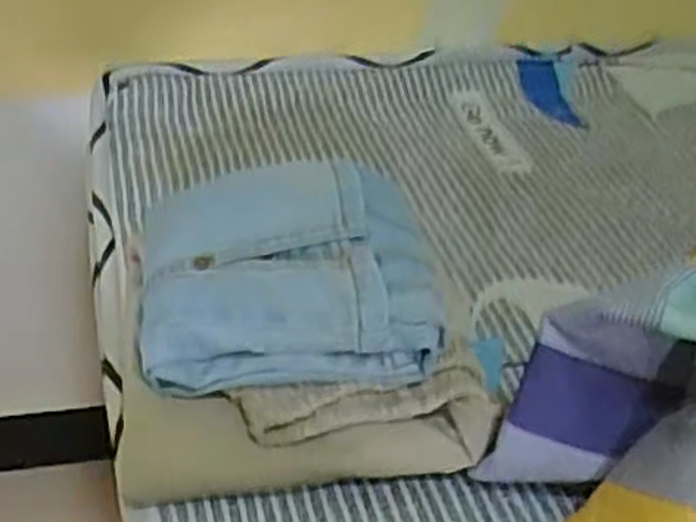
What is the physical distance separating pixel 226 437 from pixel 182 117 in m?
0.356

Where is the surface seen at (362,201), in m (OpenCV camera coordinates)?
(0.007, -0.032, 0.527)

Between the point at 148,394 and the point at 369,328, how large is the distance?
117 mm

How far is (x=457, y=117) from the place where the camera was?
2.615 ft

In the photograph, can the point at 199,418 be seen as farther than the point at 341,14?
No

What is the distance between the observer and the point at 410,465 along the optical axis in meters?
0.480

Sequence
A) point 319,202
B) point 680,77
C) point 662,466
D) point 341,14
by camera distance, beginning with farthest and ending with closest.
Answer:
point 680,77
point 341,14
point 319,202
point 662,466

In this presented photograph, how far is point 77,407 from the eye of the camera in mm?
968

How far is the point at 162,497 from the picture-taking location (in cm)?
45.2

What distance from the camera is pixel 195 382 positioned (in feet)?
1.603

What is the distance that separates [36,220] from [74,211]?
0.120ft

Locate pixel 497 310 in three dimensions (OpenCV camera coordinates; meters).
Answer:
(0.094, 0.031, 0.616)

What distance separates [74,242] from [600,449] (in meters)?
0.543

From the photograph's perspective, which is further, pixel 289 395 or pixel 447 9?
pixel 447 9

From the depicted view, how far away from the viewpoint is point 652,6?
928 millimetres

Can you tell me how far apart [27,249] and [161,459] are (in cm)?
45.1

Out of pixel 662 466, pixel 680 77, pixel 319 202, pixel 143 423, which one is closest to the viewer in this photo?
pixel 662 466

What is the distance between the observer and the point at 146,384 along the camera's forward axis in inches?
18.97

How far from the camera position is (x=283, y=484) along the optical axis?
0.470 metres

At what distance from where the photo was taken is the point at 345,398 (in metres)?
0.493

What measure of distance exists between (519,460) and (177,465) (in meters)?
0.166

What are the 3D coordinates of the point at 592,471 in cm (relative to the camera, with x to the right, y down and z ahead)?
(11.6, 10.0, 46.5)
